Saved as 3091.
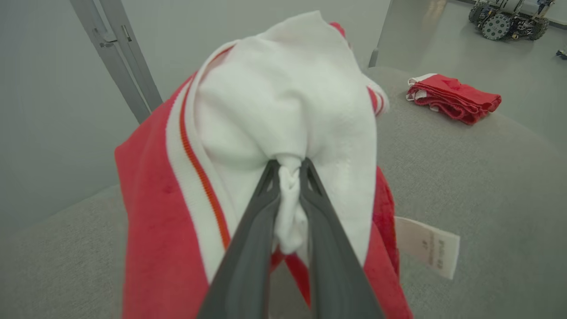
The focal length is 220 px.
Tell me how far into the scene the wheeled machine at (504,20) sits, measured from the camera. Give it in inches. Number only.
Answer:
74.0
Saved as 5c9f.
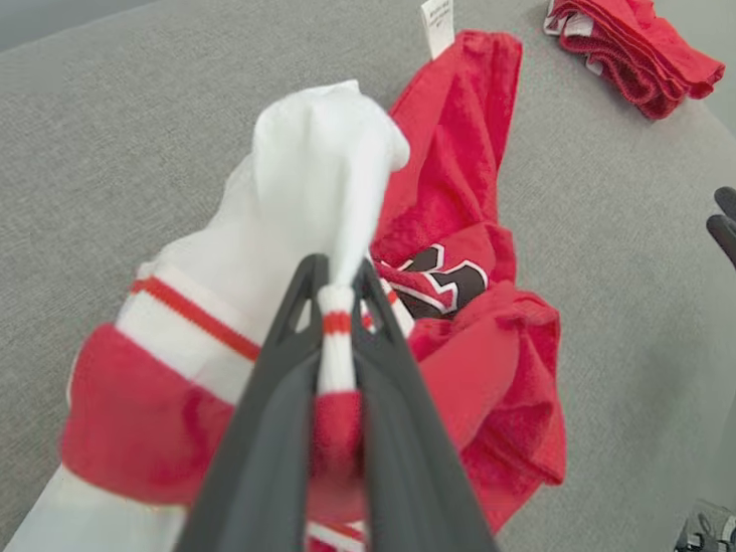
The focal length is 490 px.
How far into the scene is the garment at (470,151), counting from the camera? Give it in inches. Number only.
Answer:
12.0
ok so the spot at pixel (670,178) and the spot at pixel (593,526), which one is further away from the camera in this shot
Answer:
spot at pixel (670,178)
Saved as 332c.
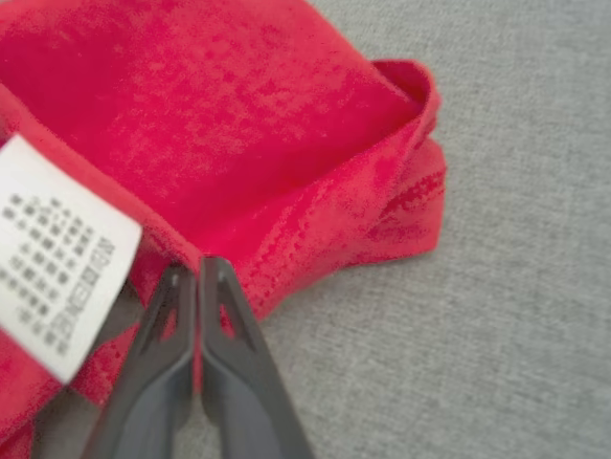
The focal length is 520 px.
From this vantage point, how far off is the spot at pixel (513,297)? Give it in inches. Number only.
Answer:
5.4
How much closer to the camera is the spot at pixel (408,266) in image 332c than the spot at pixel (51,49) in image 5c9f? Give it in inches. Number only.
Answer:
5.0
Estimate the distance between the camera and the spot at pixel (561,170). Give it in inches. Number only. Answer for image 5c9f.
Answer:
15.0
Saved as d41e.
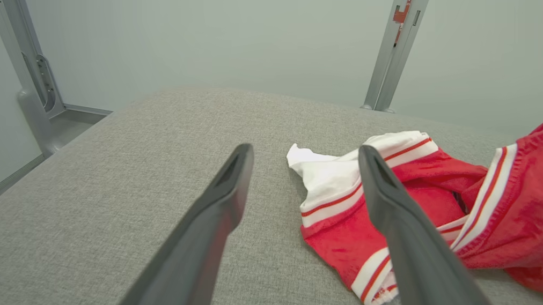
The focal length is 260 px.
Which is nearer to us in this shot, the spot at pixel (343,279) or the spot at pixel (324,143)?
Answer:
spot at pixel (343,279)
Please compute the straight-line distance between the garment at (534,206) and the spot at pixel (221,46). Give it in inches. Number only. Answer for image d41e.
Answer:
27.8
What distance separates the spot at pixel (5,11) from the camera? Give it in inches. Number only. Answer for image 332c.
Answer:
3.7
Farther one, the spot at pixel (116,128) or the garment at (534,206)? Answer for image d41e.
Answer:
spot at pixel (116,128)
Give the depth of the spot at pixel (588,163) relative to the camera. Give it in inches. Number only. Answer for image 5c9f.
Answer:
15.8
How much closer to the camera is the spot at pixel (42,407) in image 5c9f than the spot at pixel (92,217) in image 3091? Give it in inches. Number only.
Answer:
3.5
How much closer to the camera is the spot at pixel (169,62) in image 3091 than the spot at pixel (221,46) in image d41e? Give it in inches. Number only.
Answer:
7.4
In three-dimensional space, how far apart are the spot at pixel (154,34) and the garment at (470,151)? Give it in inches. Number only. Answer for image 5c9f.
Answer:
8.5
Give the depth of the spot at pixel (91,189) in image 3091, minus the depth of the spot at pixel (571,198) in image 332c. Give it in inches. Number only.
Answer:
15.9
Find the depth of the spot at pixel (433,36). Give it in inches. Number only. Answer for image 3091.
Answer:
80.7
